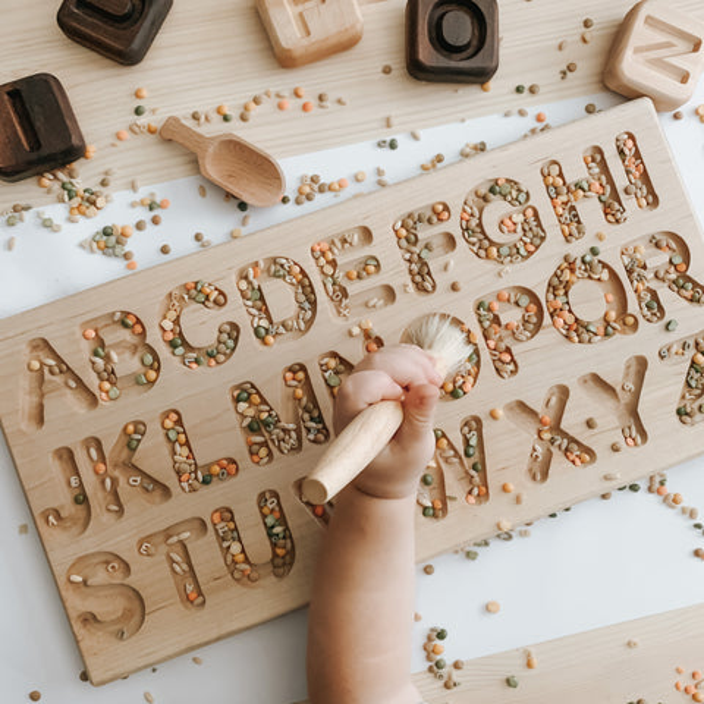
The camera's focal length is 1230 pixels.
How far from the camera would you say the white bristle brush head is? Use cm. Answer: 66.4
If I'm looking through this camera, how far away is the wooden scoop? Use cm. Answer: 70.8
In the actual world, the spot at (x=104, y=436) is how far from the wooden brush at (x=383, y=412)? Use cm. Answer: 18.6
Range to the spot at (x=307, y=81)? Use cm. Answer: 72.6
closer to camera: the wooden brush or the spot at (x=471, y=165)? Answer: wooden brush
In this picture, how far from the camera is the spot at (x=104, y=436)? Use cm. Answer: 68.6
